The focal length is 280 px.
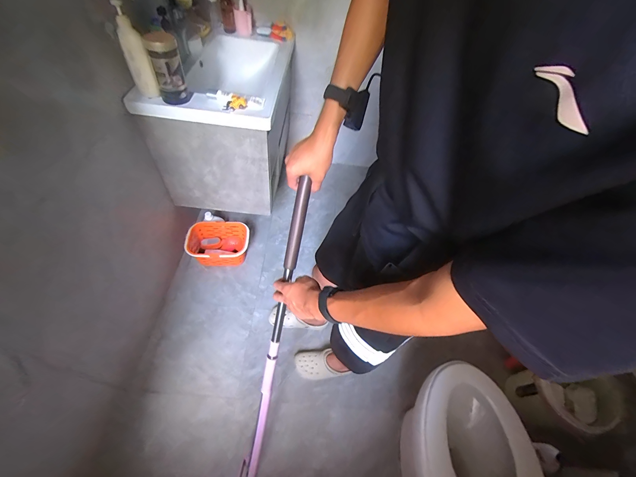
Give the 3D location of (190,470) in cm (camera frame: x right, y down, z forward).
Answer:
(-48.2, 87.8, 104.2)

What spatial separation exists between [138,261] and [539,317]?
1.371 m

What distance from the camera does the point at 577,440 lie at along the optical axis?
100.9 cm

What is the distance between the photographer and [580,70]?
0.138m

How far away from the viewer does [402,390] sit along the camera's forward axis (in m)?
1.207

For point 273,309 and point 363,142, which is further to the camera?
point 363,142

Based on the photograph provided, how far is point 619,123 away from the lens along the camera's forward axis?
128 millimetres

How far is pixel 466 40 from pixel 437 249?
201 millimetres

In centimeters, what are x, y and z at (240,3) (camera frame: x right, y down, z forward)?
(-34.8, -105.5, 124.0)

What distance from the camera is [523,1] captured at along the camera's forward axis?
154 millimetres

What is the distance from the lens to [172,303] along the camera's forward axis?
1348mm

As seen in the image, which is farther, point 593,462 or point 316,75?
point 316,75

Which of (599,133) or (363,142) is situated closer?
(599,133)

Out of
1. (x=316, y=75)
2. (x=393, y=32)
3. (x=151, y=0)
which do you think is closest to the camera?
(x=393, y=32)

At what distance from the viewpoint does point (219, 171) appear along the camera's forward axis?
1.220 metres

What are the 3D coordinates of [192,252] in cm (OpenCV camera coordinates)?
(-64.0, 7.4, 140.8)

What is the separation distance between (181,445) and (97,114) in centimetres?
129.5

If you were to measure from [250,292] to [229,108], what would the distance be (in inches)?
35.63

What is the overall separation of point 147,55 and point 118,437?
1.365m

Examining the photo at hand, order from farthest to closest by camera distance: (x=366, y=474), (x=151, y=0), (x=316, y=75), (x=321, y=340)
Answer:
(x=316, y=75) > (x=321, y=340) > (x=366, y=474) > (x=151, y=0)

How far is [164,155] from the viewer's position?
1136 millimetres

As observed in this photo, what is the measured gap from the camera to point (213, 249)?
1554mm

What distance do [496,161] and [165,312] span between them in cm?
146.3
